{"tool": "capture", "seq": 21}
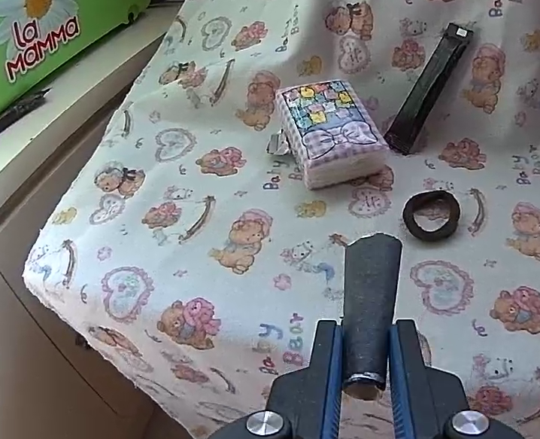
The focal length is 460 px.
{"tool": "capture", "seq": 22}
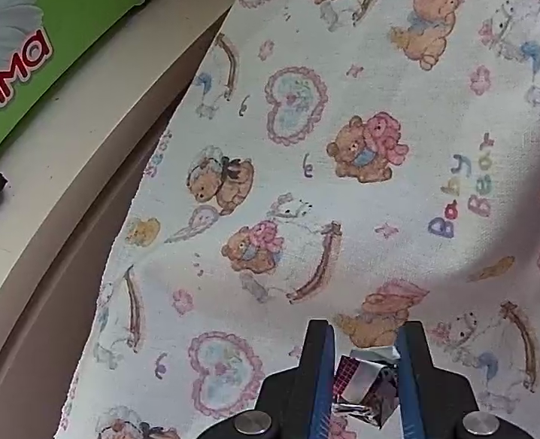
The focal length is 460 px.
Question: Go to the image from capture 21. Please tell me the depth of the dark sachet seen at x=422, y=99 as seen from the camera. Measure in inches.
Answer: 11.8

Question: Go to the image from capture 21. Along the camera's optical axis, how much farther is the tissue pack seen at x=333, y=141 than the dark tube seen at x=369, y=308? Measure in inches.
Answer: 6.0

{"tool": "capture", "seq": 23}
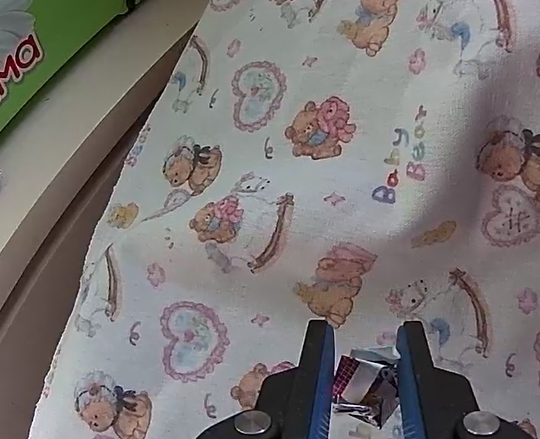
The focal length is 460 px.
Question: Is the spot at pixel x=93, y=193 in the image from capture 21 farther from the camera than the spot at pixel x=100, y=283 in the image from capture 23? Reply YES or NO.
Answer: YES

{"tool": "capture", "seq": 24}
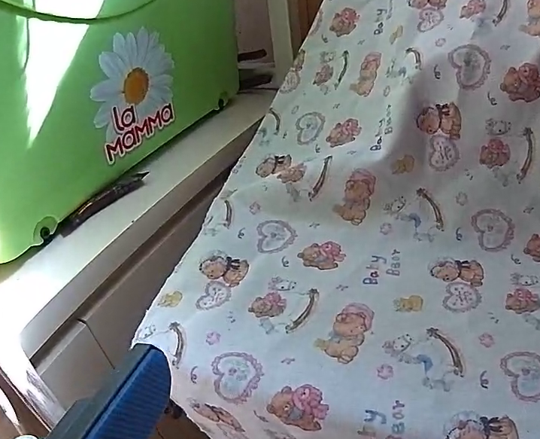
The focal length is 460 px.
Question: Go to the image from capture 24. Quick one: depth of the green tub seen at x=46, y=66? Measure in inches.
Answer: 12.9

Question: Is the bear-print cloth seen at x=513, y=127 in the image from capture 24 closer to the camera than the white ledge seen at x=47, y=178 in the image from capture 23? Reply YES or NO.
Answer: NO

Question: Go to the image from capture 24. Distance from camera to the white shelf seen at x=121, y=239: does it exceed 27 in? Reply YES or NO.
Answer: NO

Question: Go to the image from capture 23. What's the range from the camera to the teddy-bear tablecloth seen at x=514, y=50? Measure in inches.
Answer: 5.2

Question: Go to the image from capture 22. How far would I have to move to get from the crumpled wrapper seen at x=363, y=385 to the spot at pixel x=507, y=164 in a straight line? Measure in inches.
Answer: 3.3

